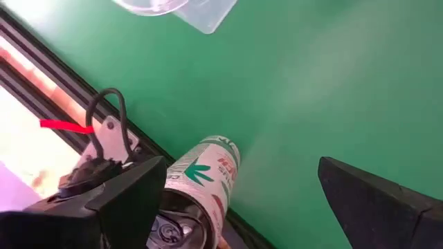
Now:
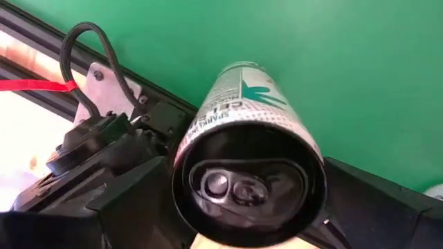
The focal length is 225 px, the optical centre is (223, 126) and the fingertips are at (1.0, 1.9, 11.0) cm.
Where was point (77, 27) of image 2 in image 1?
[105, 90]
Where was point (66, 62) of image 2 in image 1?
[90, 113]
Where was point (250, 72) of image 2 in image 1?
[211, 150]
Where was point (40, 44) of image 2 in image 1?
[76, 95]
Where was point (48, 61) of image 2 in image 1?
[78, 108]
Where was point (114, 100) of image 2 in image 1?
[116, 146]
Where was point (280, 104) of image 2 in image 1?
[205, 181]
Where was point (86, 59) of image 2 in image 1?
[105, 111]
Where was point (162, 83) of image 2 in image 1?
[157, 139]
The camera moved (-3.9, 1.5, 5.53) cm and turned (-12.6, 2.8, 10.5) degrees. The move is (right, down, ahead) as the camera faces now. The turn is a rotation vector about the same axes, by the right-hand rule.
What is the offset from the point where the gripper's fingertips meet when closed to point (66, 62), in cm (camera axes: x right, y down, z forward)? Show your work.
In image 1: (90, 113)
Lens distortion: small
Without the rotation = (90, 113) rotated by (12.6, -2.8, -10.5) degrees = (66, 88)
Shift in y = 88 - 62 = 26 px
Pixels from centre = 88 - 126 = -38 px
Depth = (focal length × move down - pixels from centre × move ahead) / shift = (225 × 1.5 - (-38) × 5.53) / 26 = (337.5 - (-210.14)) / 26 = 547.64 / 26 = 21.1 cm
Right of the camera ≈ -15.0 cm
Down from the camera ≈ -6.1 cm
From the fingertips = (right, down, depth) - fingertips = (-15.0, -6.1, 21.1) - (1.0, 1.9, 11.0) = (-16.0, -8.0, 10.1) cm
Would closing now pinch that exact spot? no
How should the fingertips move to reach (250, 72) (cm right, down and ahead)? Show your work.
In image 1: (211, 150)
Lens distortion: small
Without the rotation = (211, 150) rotated by (12.6, -2.8, -10.5) degrees = (200, 103)
Shift in x = 200 - 250 = -50 px
Pixels from centre = 200 - 223 = -23 px
Depth = (focal length × move right - pixels from centre × move ahead) / shift = (225 × (-3.9) - (-23) × 5.53) / (-50) = (-877.5 - (-127.19)) / (-50) = -750.31 / (-50) = 15.0 cm
Right of the camera = (x - centre x) × depth / focal length = (250 - 223) × 15.0 / 225 = 1.8 cm
Down from the camera = (y - centre y) × depth / focal length = (72 - 126) × 15.0 / 225 = -3.6 cm
From the fingertips = (right, down, depth) - fingertips = (1.8, -3.6, 15.0) - (1.0, 1.9, 11.0) = (0.8, -5.5, 4.0) cm
Would closing now pinch that exact spot? no
